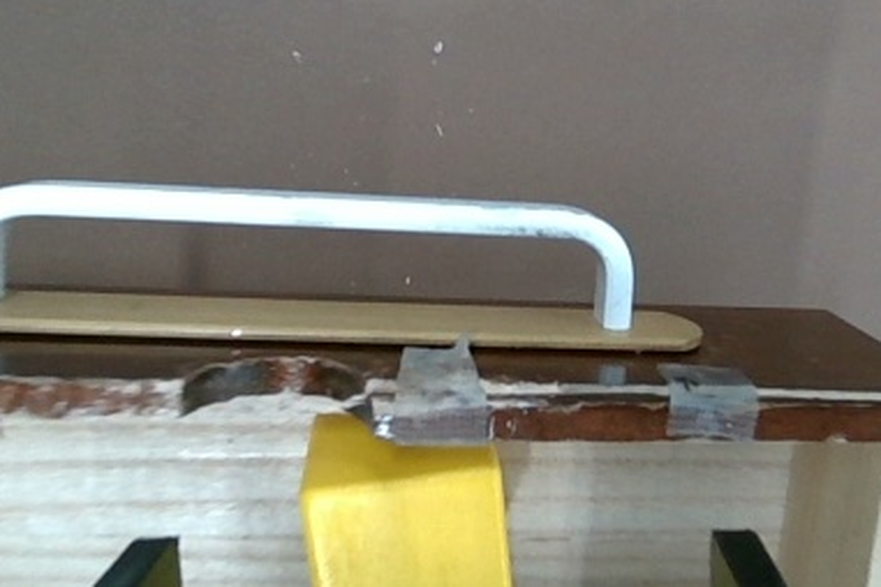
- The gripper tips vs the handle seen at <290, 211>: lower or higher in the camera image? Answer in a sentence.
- The gripper tips are lower in the camera image.
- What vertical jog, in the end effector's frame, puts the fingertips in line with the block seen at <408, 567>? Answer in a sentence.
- It's 3.0 cm down in the gripper's frame.
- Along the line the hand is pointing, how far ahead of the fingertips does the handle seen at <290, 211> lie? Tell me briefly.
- 5.9 cm along the approach axis.
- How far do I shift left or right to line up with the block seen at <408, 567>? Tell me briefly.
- Something like 1.3 cm to the left.
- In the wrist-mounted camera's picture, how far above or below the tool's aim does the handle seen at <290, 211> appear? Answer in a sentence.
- Shift 5.6 cm up to line up.
